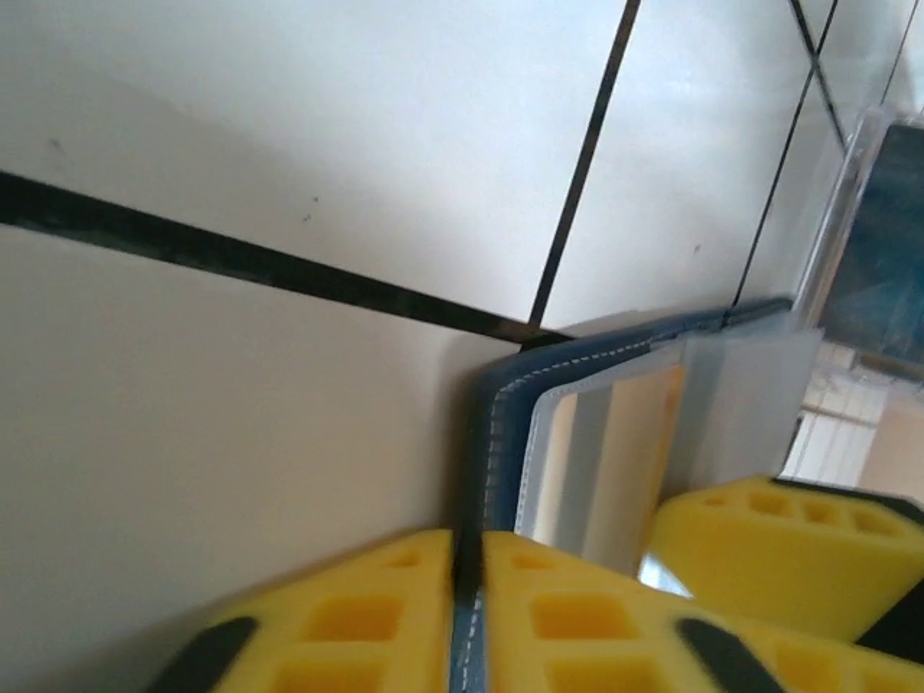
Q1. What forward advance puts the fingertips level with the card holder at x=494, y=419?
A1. 0.6 cm.

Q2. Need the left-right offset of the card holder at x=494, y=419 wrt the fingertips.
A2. 0.4 cm to the right.

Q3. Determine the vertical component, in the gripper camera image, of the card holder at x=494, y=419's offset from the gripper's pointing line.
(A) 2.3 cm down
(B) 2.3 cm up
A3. (B) 2.3 cm up

